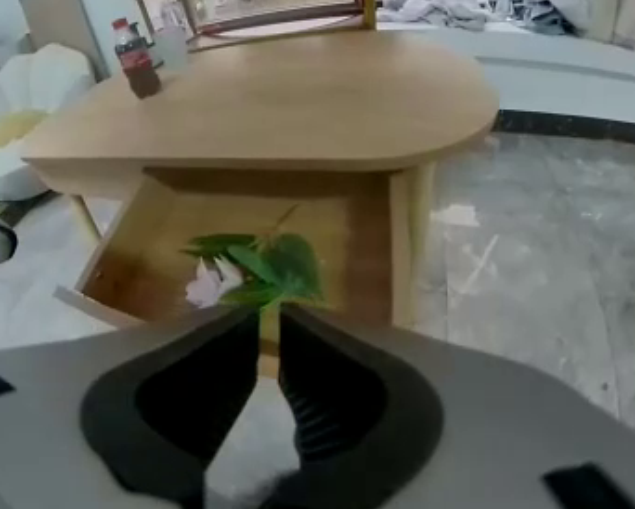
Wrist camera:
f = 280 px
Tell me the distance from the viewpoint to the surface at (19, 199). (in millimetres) 852 mm
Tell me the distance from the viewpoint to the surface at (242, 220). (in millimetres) 364 mm
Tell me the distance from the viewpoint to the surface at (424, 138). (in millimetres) 256 mm
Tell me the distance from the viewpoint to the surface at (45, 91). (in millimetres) 871 mm
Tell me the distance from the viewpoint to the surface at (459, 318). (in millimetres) 604 mm
